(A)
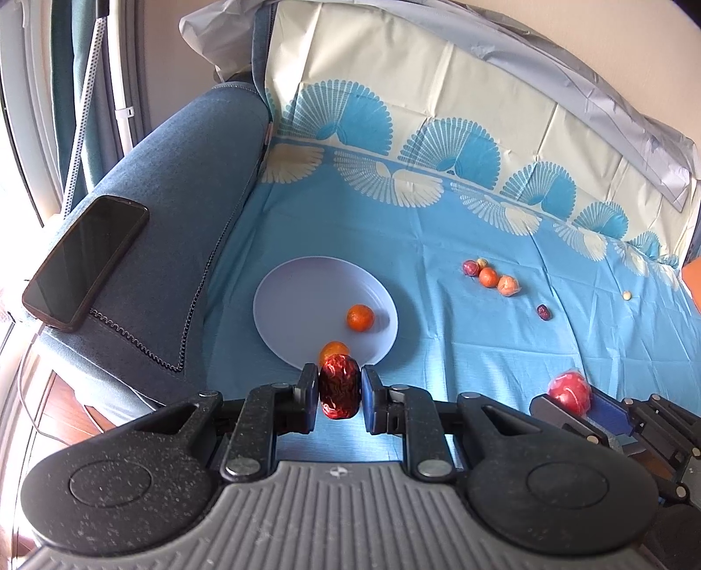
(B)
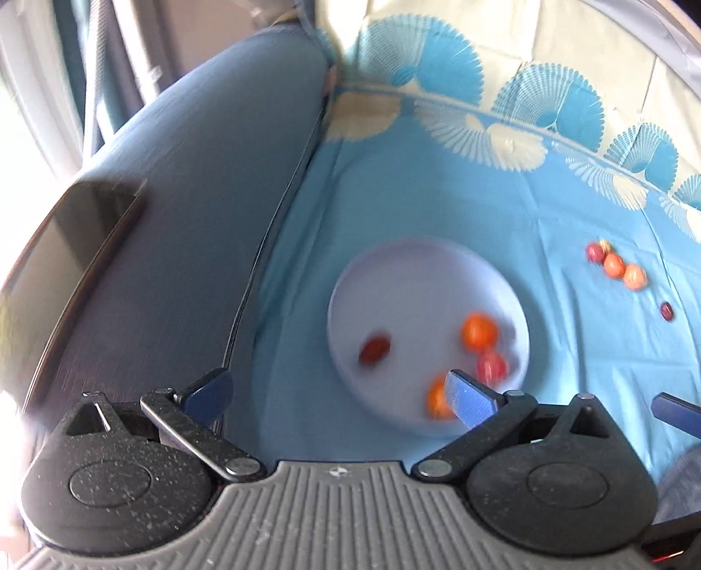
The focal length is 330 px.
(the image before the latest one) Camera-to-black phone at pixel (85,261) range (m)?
0.235m
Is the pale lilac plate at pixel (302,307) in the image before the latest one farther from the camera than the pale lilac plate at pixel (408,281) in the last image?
yep
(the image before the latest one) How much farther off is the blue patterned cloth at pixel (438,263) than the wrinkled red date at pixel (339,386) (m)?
0.444m
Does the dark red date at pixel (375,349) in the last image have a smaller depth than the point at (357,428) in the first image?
yep
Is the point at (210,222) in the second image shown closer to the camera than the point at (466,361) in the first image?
yep
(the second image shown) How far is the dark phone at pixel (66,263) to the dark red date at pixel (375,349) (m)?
0.244m
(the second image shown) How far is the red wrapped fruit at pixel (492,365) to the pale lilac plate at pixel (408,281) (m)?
0.120m
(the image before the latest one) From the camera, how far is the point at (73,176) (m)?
0.502m
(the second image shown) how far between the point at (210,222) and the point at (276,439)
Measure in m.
0.176m
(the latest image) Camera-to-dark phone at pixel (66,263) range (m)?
0.142m
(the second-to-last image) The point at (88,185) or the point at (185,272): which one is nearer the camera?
the point at (185,272)
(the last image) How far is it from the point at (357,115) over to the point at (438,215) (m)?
0.265m
